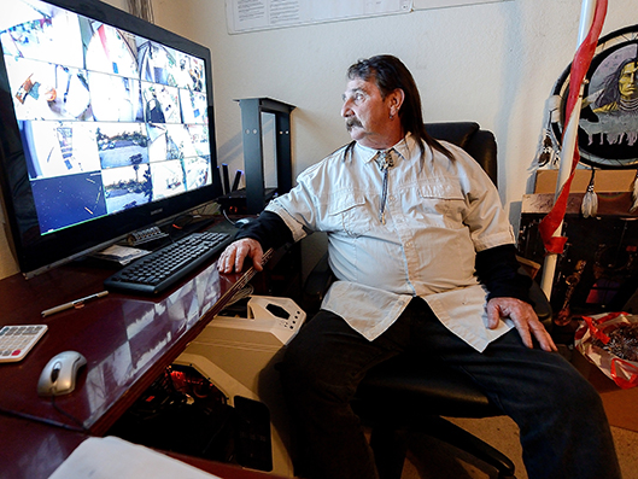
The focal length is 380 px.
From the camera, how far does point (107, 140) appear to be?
3.24 feet

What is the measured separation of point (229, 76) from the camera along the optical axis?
6.21 feet

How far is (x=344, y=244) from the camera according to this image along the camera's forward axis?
129cm

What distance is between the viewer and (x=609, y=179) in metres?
1.71

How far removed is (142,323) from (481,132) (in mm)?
1388

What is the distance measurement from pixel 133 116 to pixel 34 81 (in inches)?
12.2

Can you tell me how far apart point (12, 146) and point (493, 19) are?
5.93 feet

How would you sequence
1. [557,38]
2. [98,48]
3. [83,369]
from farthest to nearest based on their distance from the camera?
1. [557,38]
2. [98,48]
3. [83,369]

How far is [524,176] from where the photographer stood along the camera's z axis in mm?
1840

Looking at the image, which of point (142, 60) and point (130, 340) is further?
point (142, 60)

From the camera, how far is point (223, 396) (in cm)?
104

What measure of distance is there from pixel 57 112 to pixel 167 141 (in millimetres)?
416

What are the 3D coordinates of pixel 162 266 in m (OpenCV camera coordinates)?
(-0.41, 0.07, 0.94)

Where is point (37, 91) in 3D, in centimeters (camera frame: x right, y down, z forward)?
(-64, -34, 79)

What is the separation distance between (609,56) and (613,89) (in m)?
0.14

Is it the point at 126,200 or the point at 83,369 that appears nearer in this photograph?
the point at 83,369

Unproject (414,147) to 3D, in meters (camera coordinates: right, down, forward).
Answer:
(0.32, -0.31, 1.34)

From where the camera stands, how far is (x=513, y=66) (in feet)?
5.62

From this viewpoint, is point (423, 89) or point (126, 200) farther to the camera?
point (423, 89)

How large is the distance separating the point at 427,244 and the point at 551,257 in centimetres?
67

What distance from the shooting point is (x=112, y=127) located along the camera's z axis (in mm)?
1003

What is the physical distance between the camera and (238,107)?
75.8 inches

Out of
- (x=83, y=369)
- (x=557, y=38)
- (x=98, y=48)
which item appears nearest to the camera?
(x=83, y=369)
